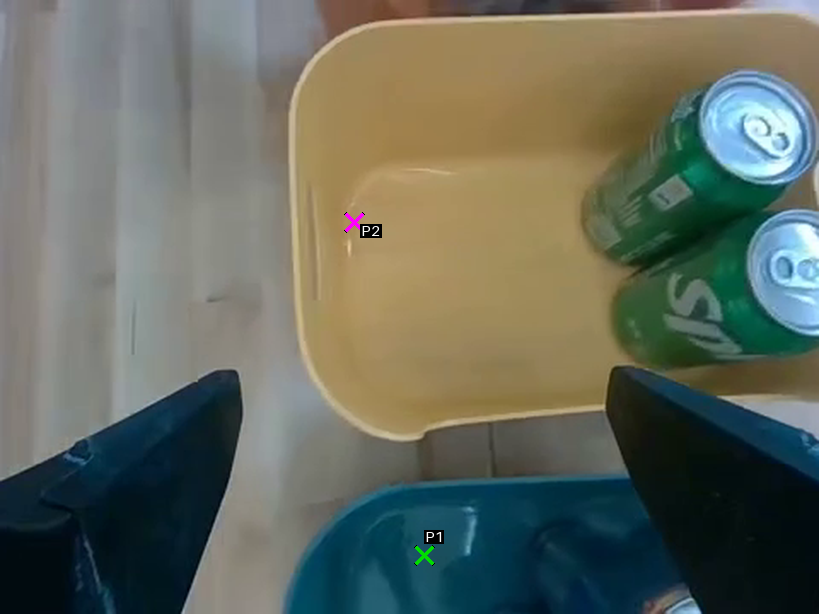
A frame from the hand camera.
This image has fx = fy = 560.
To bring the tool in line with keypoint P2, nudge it left.
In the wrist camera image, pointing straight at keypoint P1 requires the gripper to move down.
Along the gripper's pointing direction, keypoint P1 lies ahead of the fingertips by 5.8 inches.
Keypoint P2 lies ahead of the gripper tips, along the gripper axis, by 9.7 inches.
